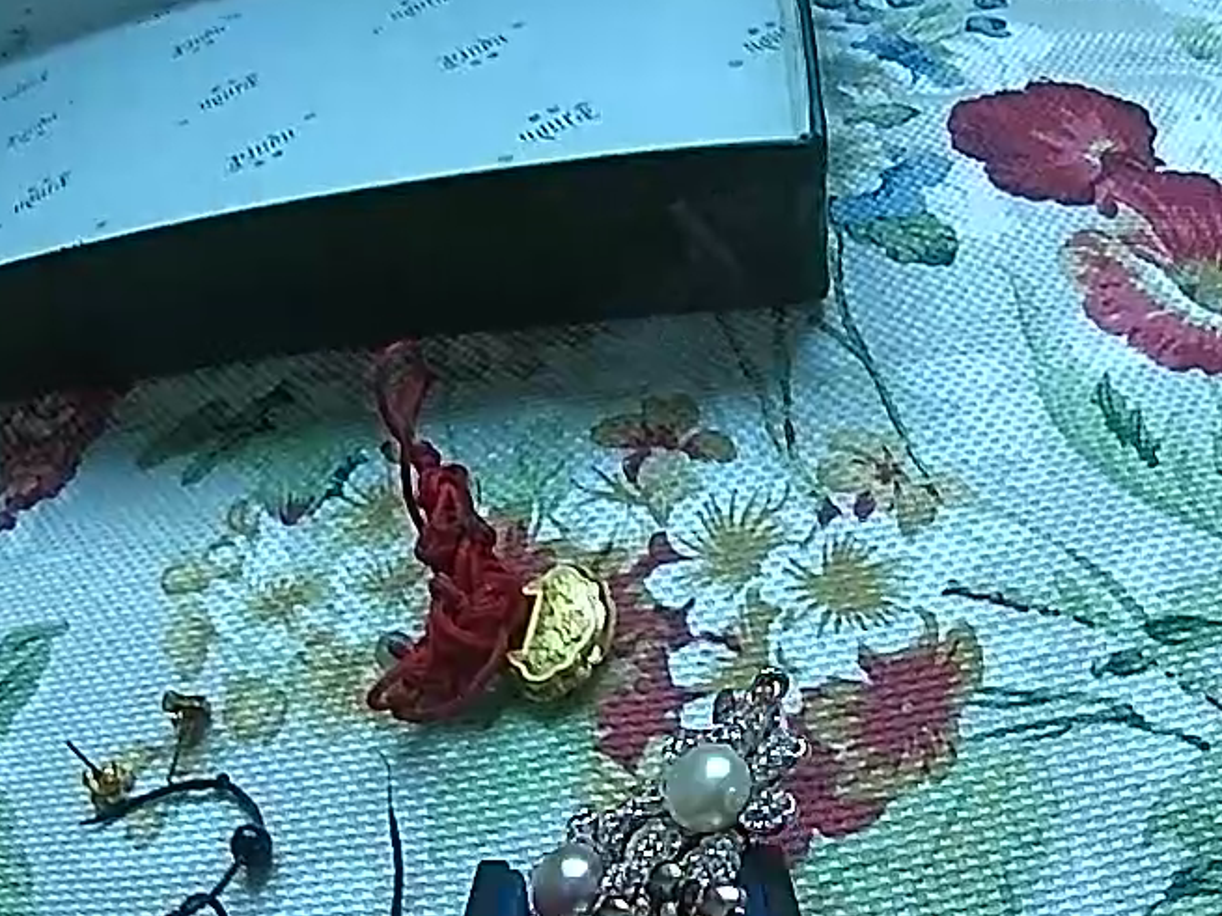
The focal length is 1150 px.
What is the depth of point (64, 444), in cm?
21.1
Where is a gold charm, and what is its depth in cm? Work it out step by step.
Pixel: (571, 620)
Opposite edges: (547, 699), (580, 565)
Apparent size = √((580 − 547)² + (699 − 565)²) = 138 px
Physical size ≈ 2.0 cm
Depth = focal length × physical size ÷ apparent size = 1150 × 2.0 ÷ 138 = 16.7 cm
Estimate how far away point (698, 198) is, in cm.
17.6
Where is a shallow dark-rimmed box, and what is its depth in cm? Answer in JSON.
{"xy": [508, 73], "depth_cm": 25.6}
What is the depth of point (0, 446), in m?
0.215
